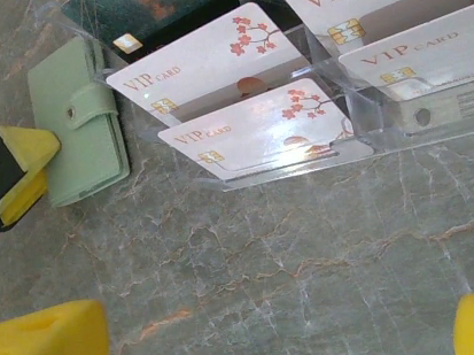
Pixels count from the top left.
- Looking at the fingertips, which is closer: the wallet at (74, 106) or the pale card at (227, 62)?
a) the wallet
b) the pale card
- b
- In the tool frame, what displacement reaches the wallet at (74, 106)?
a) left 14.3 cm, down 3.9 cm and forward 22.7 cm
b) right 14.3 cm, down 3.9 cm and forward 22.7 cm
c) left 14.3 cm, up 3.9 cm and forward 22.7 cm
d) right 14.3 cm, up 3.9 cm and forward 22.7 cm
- a
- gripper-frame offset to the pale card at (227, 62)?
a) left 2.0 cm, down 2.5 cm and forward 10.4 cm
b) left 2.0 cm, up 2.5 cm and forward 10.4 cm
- b
